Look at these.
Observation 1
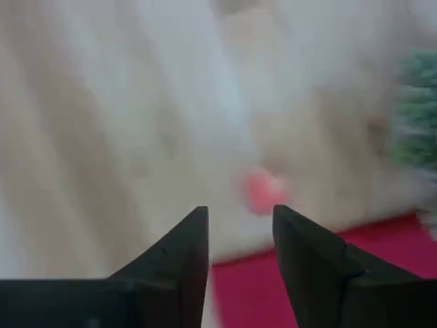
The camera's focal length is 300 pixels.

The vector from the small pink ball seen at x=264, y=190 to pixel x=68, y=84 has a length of 14.4 centimeters.
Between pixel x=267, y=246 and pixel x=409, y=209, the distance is 10.9 centimeters.
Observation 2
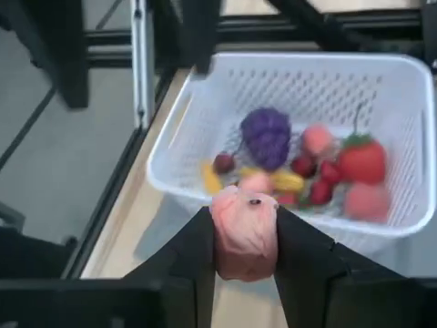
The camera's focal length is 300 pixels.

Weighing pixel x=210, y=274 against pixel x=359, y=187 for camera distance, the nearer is pixel x=210, y=274.
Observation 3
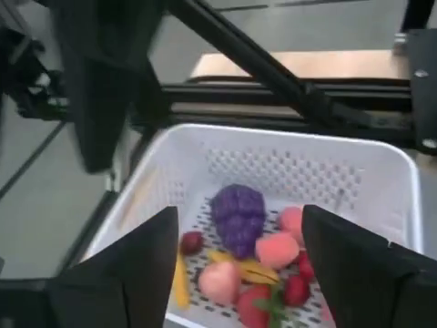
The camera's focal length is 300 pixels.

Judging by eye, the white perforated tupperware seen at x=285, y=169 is 26.0 centimeters from the camera.
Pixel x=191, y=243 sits 26.2 centimeters from the camera.
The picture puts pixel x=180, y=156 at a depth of 28.0 centimeters.
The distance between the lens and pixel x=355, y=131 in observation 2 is 29.6 centimeters.
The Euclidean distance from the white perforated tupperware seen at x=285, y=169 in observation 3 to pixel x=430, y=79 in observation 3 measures 20.2 centimeters.
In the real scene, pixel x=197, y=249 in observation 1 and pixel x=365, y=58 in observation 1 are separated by 18.9 centimeters, point to point.
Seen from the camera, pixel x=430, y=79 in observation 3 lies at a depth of 31.8 centimeters.
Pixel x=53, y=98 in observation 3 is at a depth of 47.8 centimeters.
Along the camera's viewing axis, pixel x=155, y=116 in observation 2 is 38.1 centimeters out.
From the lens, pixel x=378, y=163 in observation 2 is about 25.1 centimeters away.
